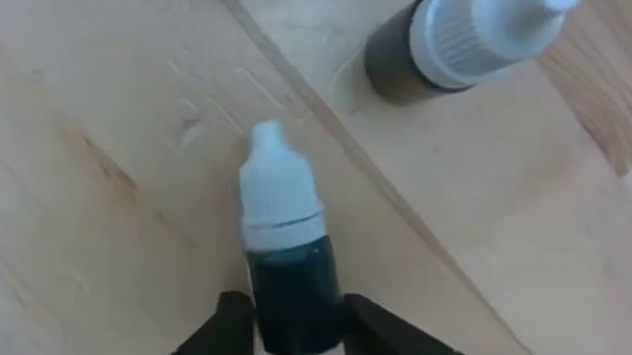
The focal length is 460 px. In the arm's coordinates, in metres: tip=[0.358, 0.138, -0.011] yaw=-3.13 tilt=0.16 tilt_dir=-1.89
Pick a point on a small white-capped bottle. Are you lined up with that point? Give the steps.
Small white-capped bottle: pixel (484, 23)
Going straight down, the gripper lands at: (298, 310)
Offset right in the image ≈ 0.020 m
Offset up in the image ≈ 0.056 m
Image right, in the arm's axes = (cos(yaw), sin(yaw)) = (cos(-3.13), sin(-3.13)) = (-1.000, -0.012)
Image up, in the arm's axes = (-sin(yaw), cos(yaw)) = (0.012, -1.000)
Move = offset right × image right + offset up × image up = 0.020 × (-1.000, -0.012) + 0.056 × (0.012, -1.000) = (-0.019, -0.056) m
New position = tip + move = (0.358, 0.138) + (-0.019, -0.056) = (0.339, 0.082) m
Length of the move = √((-0.019)² + (-0.056)²) = 0.059 m
Lined up (within 0.02 m)? 0.059 ≥ 0.02, so no
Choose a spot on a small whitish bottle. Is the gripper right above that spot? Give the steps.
Small whitish bottle: pixel (283, 222)
Going straight down, the gripper lands at: (298, 310)
Offset right in the image ≈ -0.005 m
Offset up in the image ≈ 0.023 m
Image right, in the arm's axes = (cos(yaw), sin(yaw)) = (cos(-3.13), sin(-3.13)) = (-1.000, -0.012)
Image up, in the arm's axes = (-sin(yaw), cos(yaw)) = (0.012, -1.000)
Move = offset right × image right + offset up × image up = -0.005 × (-1.000, -0.012) + 0.023 × (0.012, -1.000) = (0.005, -0.023) m
New position = tip + move = (0.358, 0.138) + (0.005, -0.023) = (0.363, 0.115) m
Length of the move = √(0.005² + (-0.023)²) = 0.024 m
Lined up (within 0.02 m)? 0.024 ≥ 0.02, so no
